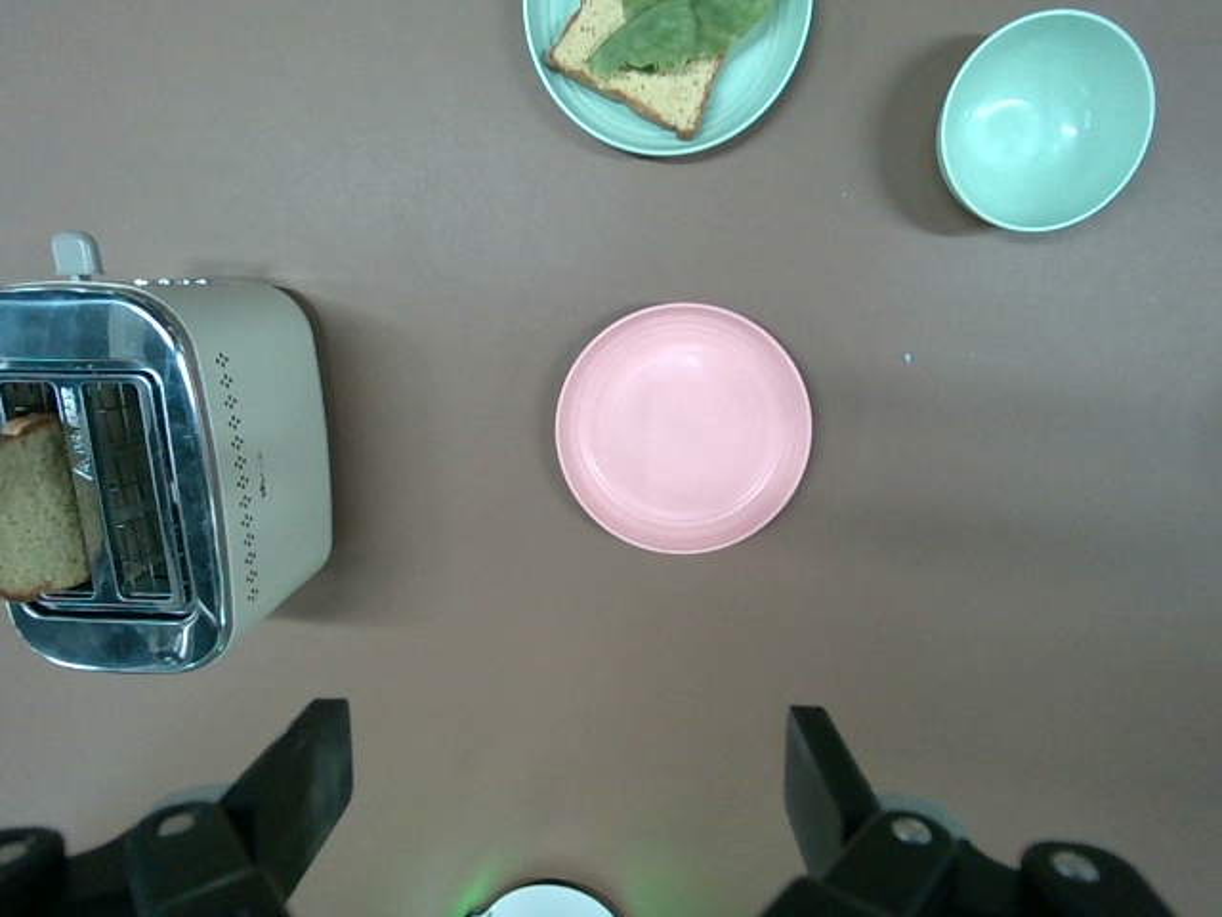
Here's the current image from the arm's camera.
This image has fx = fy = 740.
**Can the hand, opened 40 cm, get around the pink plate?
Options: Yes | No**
Yes

